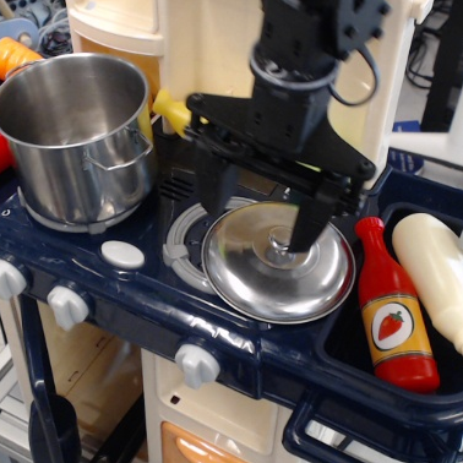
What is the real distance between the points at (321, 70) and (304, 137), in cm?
4.0
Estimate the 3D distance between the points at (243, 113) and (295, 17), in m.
0.077
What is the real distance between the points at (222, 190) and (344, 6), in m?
0.151
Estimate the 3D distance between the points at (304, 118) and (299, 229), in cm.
6.8
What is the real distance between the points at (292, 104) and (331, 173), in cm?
4.8
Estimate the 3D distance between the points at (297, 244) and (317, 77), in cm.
10.3
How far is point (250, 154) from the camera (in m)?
0.383
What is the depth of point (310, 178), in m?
0.376
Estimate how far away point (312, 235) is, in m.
0.386
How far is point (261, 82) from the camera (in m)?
0.329
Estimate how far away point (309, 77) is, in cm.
32.5
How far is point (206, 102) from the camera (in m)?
0.378
